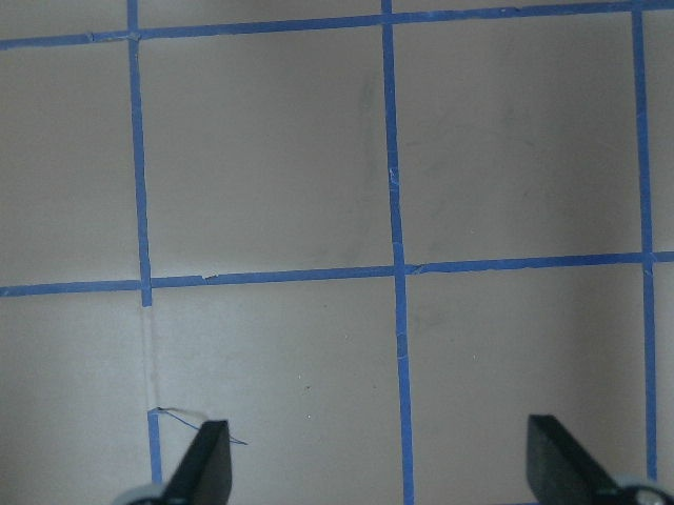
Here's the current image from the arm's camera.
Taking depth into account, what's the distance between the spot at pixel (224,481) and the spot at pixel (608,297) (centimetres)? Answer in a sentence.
The spot at pixel (224,481) and the spot at pixel (608,297) are 44.4 centimeters apart.
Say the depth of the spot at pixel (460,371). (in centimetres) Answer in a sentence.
The distance between the lens and the spot at pixel (460,371) is 47.6 centimeters.
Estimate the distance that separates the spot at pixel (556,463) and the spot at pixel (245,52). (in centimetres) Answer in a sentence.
As the crow flies, the spot at pixel (556,463) to the spot at pixel (245,52) is 44.5 centimeters.
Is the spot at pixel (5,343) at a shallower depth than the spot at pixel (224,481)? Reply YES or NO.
NO.
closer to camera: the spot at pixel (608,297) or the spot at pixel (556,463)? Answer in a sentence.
In this photo, of the spot at pixel (608,297) and the spot at pixel (556,463), the one closer to the camera is the spot at pixel (556,463).
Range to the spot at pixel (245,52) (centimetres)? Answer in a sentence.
The distance between the lens and the spot at pixel (245,52) is 46.7 centimeters.
